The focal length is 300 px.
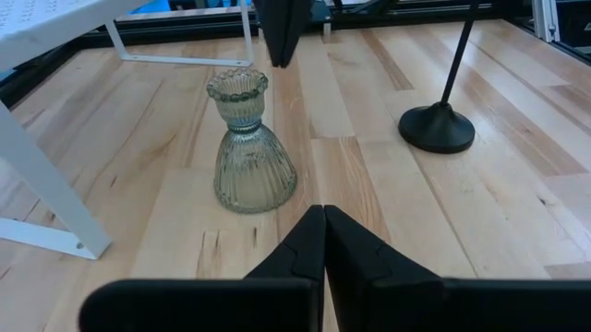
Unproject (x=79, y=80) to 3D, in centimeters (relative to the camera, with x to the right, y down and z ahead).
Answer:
(-30.4, -12.4, 41.3)

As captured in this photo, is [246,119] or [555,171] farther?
[555,171]

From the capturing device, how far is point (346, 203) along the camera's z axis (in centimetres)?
23.0

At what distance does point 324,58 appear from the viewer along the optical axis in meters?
0.422

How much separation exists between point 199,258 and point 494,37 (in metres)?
0.513

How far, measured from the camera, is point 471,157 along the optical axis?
0.260 meters

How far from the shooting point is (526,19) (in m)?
0.474

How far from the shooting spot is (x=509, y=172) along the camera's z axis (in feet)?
0.801

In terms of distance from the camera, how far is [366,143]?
0.921ft

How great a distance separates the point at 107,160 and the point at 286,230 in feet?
0.629

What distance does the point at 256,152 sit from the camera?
0.213 metres

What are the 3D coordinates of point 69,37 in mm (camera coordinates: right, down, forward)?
(-123, -71, 160)

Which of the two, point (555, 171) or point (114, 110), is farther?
point (114, 110)

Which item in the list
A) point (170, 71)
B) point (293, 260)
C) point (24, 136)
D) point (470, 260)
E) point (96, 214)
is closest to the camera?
point (293, 260)

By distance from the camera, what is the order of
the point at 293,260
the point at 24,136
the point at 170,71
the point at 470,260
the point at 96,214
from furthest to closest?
the point at 170,71 > the point at 96,214 > the point at 470,260 > the point at 24,136 > the point at 293,260

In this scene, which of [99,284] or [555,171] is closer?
[99,284]

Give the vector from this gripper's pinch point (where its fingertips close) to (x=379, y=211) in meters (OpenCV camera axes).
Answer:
(0.051, 0.013, 0.113)

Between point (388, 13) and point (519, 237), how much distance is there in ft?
1.387

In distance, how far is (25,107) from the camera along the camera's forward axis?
36.4 cm

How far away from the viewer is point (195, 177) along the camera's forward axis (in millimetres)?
260

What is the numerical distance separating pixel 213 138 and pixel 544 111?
0.339 m

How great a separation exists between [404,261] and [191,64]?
44.3 cm

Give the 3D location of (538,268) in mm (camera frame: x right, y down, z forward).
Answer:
(150, 62, 184)

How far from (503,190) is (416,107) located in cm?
11.7

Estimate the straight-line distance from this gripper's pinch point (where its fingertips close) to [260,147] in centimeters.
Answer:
11.6

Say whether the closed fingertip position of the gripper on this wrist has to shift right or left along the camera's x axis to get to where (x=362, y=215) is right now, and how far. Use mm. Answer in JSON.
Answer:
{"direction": "right", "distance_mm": 38}

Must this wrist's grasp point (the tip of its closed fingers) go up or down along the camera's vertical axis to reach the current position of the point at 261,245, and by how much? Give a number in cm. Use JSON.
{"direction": "down", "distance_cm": 3.4}
